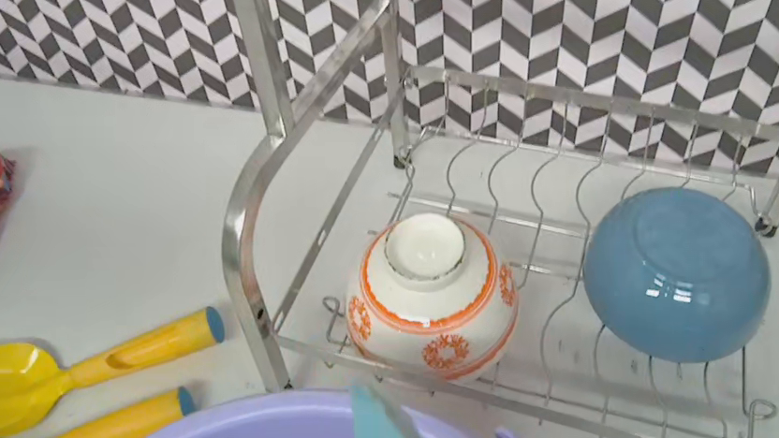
What's the grasp width for the orange-patterned bowl?

~9.8 cm

Estimate the distance from the camera to the orange-patterned bowl.

~35.2 cm

